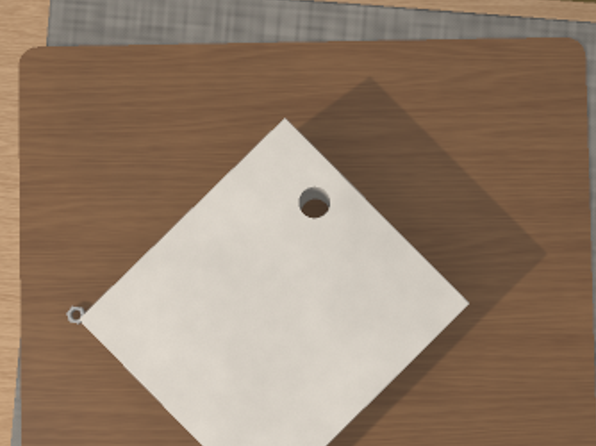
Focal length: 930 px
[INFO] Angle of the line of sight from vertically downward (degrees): 7
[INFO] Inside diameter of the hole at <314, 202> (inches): 0.7
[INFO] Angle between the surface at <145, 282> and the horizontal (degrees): 0
